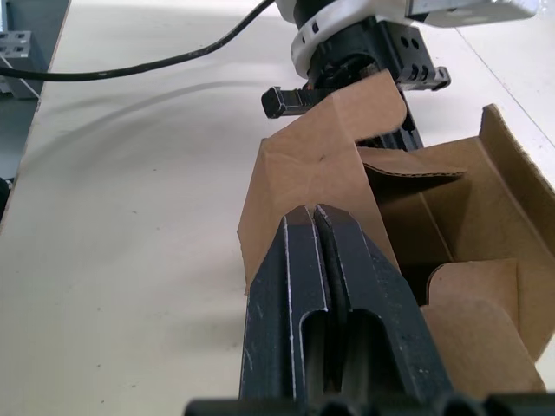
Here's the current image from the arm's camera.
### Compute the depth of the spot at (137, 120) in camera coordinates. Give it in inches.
8.6 inches.

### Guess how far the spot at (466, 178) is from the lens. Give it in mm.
121 millimeters.

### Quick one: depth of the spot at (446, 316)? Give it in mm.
81 millimeters.

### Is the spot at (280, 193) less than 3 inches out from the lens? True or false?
False.

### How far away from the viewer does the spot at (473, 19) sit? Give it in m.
0.151 meters.

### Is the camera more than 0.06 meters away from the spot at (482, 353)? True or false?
True.

